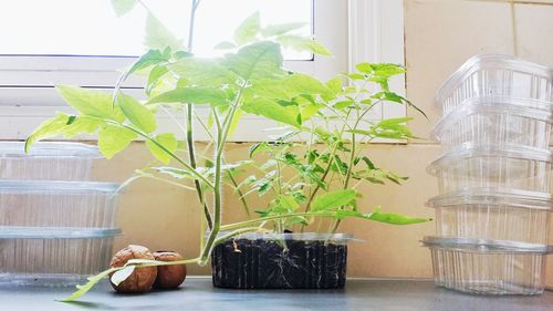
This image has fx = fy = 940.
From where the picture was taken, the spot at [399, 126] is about 85 centimeters away.
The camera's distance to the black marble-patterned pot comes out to 83 centimeters.
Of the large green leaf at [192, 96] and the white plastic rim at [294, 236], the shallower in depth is the large green leaf.
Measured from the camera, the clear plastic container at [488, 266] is 82 centimeters away.
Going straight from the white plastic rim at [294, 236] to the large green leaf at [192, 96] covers 18 centimeters.
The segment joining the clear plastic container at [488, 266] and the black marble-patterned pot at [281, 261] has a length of 18 centimeters.
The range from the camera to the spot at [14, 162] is 90 centimeters.
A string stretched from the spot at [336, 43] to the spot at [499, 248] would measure 38 centimeters.
